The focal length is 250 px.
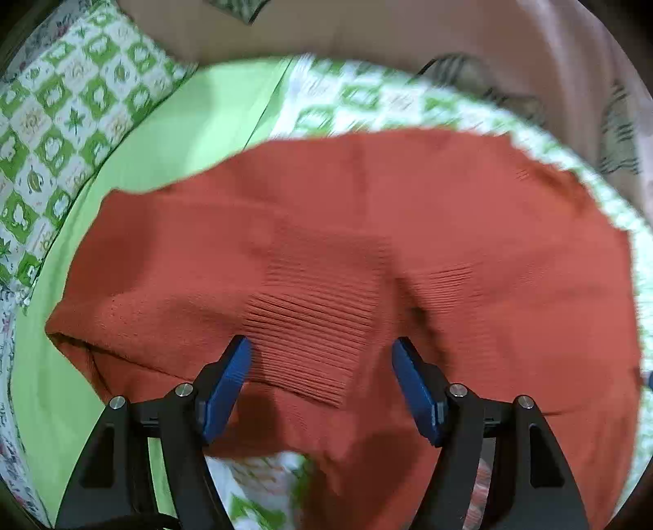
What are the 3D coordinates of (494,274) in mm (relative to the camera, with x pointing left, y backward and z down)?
(-105, -128, 0)

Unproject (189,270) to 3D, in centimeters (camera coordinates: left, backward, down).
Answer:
(6.8, -11.9, -0.2)

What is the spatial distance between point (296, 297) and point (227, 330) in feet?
0.12

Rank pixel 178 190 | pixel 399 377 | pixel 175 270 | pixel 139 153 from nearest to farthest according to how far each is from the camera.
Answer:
1. pixel 399 377
2. pixel 175 270
3. pixel 178 190
4. pixel 139 153

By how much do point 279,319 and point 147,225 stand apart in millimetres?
109

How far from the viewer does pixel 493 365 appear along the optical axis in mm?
110

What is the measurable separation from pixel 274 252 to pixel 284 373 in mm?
58

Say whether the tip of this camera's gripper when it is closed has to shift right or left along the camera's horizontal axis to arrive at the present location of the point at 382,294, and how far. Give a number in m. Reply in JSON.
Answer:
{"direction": "right", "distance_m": 0.029}

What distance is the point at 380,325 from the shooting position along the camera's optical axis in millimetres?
117

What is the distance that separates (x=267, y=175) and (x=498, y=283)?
0.15 m

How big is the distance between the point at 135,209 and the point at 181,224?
0.154ft

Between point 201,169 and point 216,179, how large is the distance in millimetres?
29

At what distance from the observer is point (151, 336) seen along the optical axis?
104mm

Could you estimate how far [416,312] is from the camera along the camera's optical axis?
12.1cm

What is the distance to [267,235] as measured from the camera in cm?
12.7

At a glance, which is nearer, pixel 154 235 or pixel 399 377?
pixel 399 377

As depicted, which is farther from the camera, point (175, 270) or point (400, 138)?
point (400, 138)

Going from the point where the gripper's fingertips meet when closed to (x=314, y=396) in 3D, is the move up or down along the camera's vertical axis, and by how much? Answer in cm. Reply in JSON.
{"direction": "down", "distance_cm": 2.2}

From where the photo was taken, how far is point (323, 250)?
12.2cm

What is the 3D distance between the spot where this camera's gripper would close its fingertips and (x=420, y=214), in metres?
0.09

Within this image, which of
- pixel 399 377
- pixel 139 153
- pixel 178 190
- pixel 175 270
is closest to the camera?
pixel 399 377

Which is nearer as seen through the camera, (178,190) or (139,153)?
(178,190)

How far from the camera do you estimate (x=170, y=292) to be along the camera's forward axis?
109mm

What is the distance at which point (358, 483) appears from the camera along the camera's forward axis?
9.5cm

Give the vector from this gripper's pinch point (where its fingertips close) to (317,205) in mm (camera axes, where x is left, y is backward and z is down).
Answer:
(2, -6, -73)

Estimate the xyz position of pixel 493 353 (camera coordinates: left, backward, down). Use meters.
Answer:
(-0.096, -0.112, 0.044)

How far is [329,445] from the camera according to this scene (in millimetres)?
104
